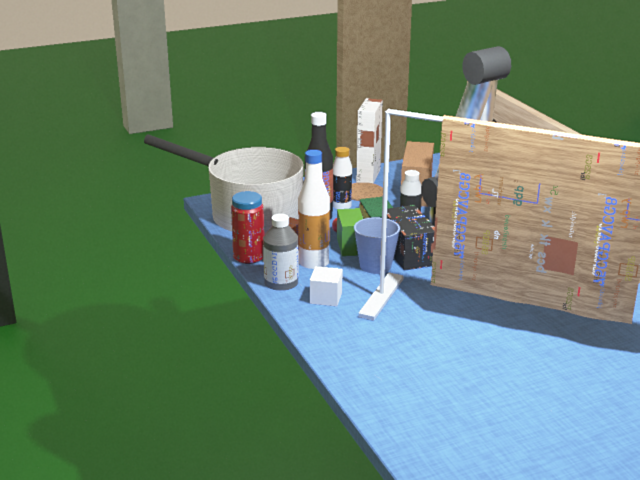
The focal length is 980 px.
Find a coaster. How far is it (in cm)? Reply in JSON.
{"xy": [366, 190], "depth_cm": 222.7}
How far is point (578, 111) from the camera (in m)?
5.08
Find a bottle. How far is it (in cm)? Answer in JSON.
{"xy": [280, 255], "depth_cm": 180.1}
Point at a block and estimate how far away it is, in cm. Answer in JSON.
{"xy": [326, 286], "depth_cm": 177.0}
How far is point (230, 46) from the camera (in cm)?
611.6
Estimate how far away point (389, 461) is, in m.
1.41
